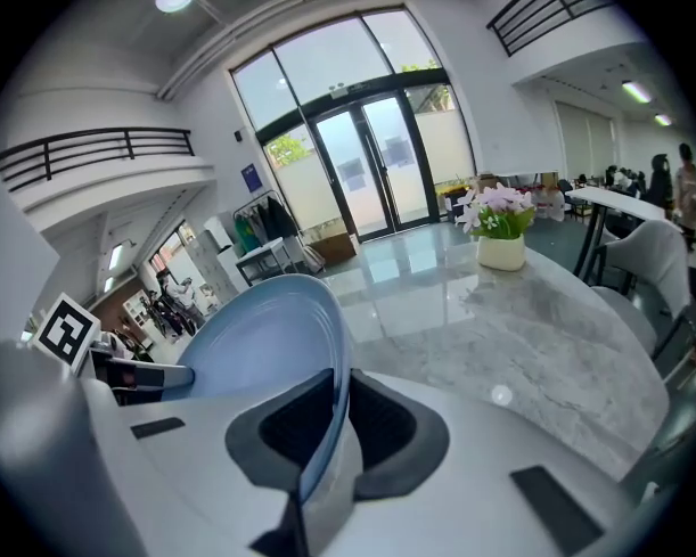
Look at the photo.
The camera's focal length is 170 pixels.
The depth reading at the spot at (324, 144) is 2.5 m.
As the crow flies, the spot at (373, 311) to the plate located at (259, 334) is 0.3 m.
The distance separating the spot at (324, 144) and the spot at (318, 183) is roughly 0.7 m.
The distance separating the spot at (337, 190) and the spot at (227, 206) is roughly 2.1 m.
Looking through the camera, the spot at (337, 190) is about 2.8 m away.
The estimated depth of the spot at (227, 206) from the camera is 2.7 m.
